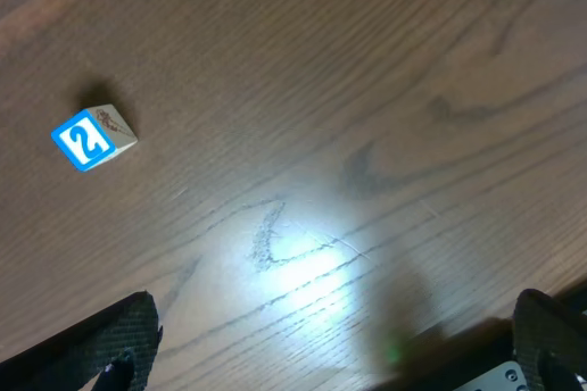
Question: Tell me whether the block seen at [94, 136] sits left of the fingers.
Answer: Yes.

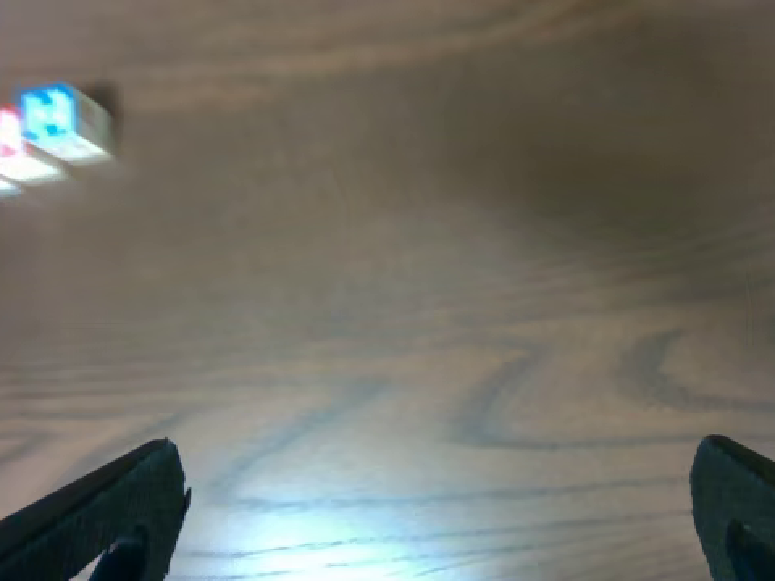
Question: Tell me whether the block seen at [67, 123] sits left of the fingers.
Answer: Yes.

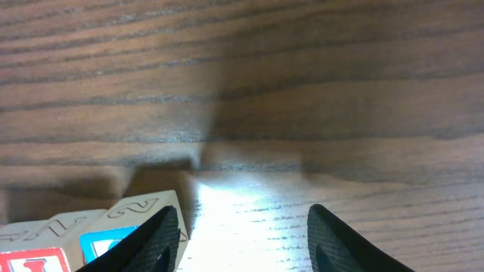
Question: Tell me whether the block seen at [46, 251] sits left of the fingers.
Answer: Yes.

